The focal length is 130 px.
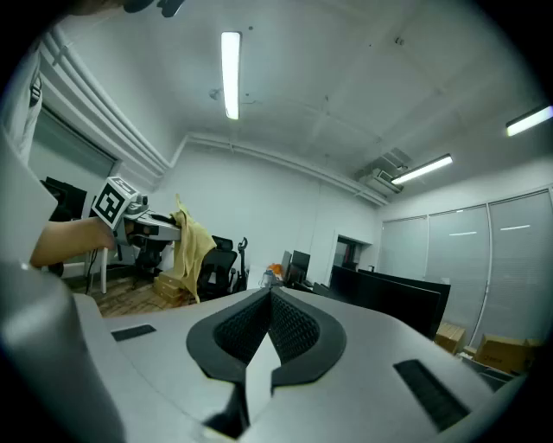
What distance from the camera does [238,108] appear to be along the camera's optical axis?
136.1 cm

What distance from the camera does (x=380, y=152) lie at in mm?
2101

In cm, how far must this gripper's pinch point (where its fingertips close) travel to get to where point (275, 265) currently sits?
213.1

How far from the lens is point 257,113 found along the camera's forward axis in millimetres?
1992

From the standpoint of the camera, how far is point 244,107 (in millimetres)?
1887

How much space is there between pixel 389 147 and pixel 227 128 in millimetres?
3292

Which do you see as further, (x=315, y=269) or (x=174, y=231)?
(x=315, y=269)

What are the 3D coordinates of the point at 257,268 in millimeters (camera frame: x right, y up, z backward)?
(-317, -808, -2169)

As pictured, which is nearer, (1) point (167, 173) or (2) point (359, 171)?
(1) point (167, 173)

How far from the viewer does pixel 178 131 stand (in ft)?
6.845

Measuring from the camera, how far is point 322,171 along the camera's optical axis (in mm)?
2386

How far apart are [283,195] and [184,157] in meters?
2.368

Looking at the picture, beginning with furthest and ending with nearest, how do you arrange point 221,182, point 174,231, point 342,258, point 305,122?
point 342,258
point 221,182
point 305,122
point 174,231

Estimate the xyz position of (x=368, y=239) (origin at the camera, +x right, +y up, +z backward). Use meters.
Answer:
(2.372, -0.446, -2.914)

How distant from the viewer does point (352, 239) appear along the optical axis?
288.9 centimetres

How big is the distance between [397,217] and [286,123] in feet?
10.244

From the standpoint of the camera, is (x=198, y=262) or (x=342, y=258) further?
(x=342, y=258)

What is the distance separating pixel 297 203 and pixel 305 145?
1267 millimetres

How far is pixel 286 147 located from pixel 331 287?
2.885 m

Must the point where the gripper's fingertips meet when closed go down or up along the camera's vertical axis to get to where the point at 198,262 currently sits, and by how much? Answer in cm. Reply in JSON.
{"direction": "down", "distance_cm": 3.7}

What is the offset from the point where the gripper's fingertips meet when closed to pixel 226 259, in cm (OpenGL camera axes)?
(-66.3, -46.2, -159.9)

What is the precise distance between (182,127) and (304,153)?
285.5 centimetres

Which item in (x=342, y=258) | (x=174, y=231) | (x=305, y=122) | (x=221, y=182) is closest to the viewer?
(x=174, y=231)

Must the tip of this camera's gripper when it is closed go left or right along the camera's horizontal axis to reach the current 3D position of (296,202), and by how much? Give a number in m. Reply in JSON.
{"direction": "right", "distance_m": 0.452}

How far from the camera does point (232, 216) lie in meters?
2.445

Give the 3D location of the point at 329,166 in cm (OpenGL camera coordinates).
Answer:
(139.2, 141.9, -307.8)

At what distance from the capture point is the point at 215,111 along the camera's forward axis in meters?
1.875
